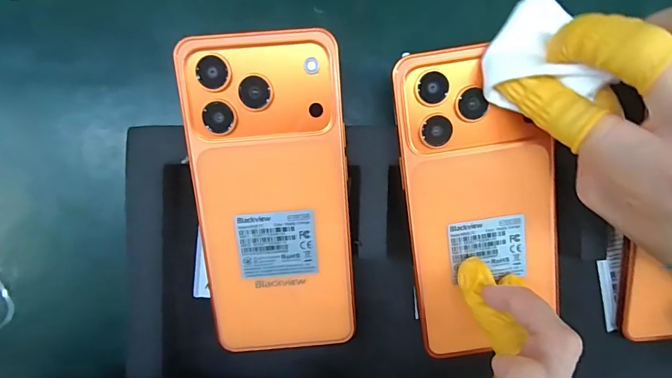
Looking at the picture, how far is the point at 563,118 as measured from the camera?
16.4 centimetres

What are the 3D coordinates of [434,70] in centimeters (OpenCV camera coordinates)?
(4.7, -5.6, 18.9)

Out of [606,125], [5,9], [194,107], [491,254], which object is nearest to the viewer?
[606,125]

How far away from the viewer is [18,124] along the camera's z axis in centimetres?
24.6

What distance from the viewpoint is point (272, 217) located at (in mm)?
208

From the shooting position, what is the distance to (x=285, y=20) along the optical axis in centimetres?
23.6

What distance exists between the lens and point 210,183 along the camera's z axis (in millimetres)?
200

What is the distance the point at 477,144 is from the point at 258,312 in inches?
5.68

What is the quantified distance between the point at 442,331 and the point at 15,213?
10.32 inches

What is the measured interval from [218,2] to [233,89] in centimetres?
8.1

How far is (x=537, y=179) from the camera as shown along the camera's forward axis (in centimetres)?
20.3

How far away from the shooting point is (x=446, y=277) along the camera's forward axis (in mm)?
215

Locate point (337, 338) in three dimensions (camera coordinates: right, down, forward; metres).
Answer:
(0.001, 0.083, 0.223)

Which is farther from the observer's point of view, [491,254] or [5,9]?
[5,9]

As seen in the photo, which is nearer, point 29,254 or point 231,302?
point 231,302

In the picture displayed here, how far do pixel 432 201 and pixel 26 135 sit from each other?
24.7 cm

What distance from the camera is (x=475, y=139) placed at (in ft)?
0.65

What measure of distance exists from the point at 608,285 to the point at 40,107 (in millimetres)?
357

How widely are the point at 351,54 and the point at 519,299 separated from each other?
16.0 centimetres

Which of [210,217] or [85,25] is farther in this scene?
[85,25]

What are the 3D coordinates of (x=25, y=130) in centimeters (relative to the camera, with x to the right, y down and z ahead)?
(-19.2, -3.6, 24.7)

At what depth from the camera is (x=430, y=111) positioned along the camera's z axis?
0.19 metres

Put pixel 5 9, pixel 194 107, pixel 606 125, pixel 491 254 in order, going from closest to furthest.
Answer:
pixel 606 125 < pixel 194 107 < pixel 491 254 < pixel 5 9
